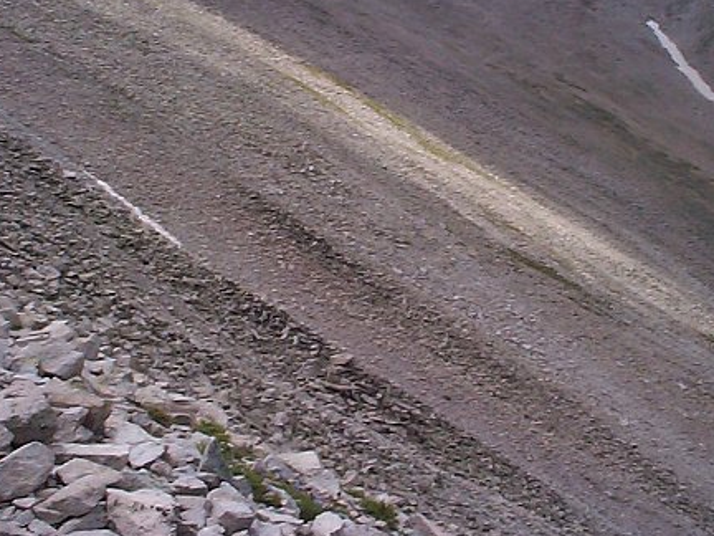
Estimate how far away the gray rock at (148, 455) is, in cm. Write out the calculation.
Edge pixels: (128, 459), (164, 447)
Real size ≈ 37.6 cm
Apparent size = sqrt((164 - 128)^2 + (459 - 447)^2) = 38 px
Focal length ≈ 880 px
Distance = focal length * real size / apparent size = 880 * 37.6 / 38 = 870.7 cm
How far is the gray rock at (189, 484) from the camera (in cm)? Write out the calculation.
Edge pixels: (170, 485), (207, 486)
Real size ≈ 35.8 cm
Apparent size = sqrt((207 - 170)^2 + (486 - 485)^2) = 37 px
Distance = focal length * real size / apparent size = 880 * 35.8 / 37 = 851.5 cm
